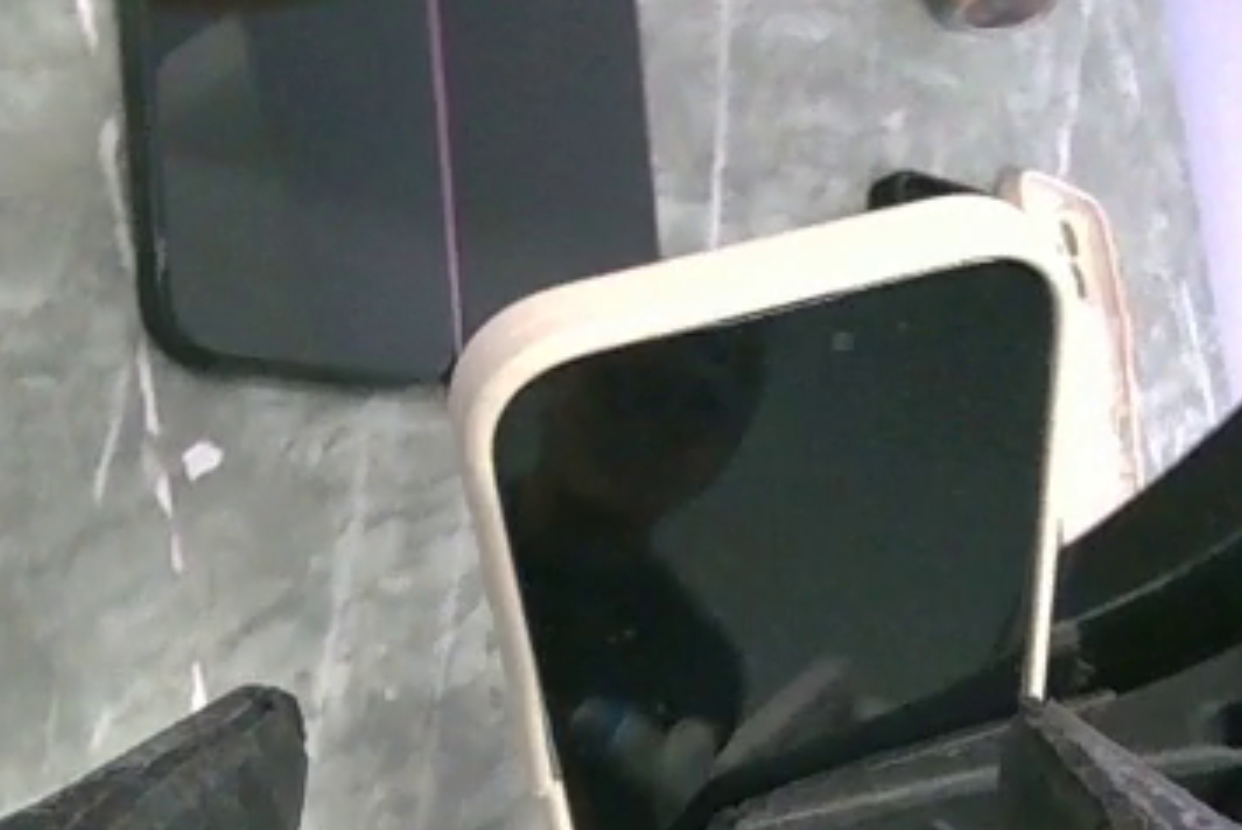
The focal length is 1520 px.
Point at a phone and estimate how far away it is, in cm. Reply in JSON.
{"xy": [750, 411], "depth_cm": 17.0}
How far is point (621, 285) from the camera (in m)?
0.16
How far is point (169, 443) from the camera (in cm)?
27.2
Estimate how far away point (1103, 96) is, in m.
0.67
